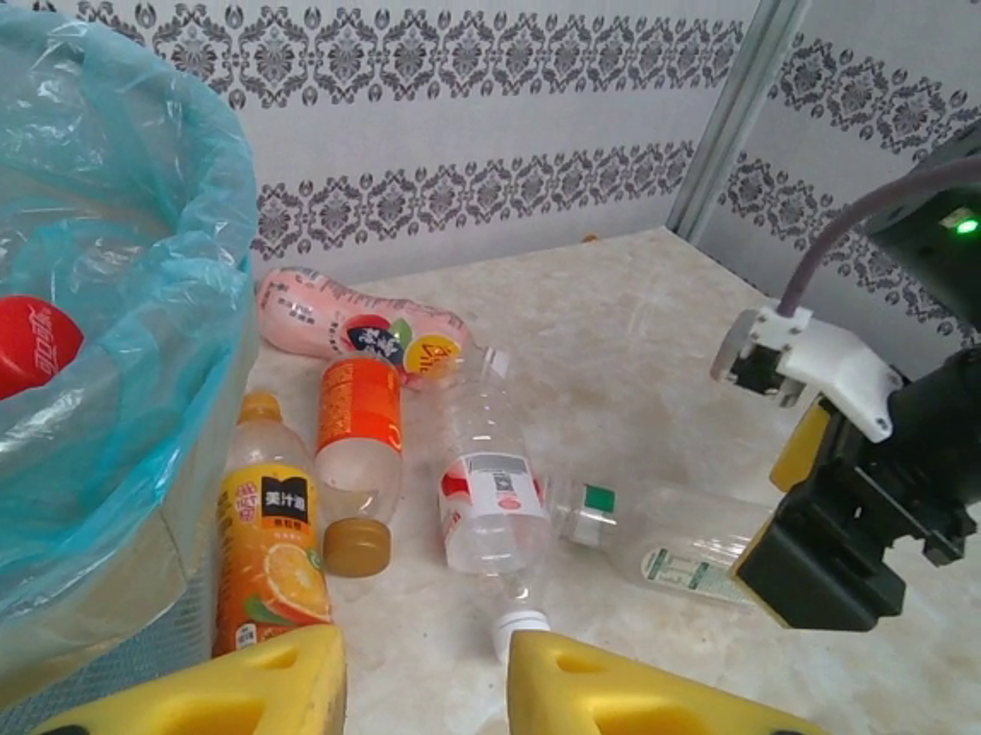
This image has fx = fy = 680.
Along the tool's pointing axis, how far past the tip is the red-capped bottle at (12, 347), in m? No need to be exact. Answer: ~0.09 metres
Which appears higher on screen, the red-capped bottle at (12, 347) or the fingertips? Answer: the red-capped bottle at (12, 347)
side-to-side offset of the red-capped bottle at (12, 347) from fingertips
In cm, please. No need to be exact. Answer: left: 11 centimetres
